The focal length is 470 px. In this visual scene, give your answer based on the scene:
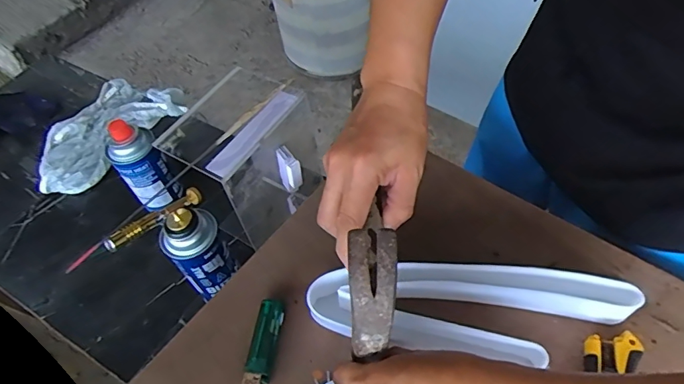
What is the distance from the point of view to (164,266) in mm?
705

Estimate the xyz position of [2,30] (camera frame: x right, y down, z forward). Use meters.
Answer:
(-1.326, -0.630, 1.824)

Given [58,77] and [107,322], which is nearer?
[107,322]

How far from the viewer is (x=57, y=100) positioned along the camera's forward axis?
2.995ft

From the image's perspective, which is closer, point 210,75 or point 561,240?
point 561,240

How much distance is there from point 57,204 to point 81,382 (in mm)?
653

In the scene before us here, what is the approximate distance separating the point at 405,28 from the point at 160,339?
1.712ft

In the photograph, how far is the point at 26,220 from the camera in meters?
0.77

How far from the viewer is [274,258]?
0.48 metres

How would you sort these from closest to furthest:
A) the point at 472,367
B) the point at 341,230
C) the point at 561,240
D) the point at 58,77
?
the point at 472,367 → the point at 341,230 → the point at 561,240 → the point at 58,77

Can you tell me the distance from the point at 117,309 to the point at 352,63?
4.050 ft

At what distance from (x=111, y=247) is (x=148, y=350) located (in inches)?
9.42

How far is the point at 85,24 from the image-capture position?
1957 millimetres

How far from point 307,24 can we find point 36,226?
3.397ft

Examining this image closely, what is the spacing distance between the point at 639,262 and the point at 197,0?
2.11m

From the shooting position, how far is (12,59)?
5.971ft

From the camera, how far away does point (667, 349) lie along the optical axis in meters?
0.40

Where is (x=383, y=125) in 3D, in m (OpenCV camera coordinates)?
(0.033, -0.053, 0.374)

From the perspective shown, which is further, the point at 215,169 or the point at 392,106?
the point at 215,169

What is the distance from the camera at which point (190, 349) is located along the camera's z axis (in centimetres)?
43.3

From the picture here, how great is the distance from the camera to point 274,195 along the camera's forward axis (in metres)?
0.62

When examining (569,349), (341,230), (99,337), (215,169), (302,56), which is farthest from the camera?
(302,56)

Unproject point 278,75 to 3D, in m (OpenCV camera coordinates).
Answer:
(-0.237, -0.437, 1.746)
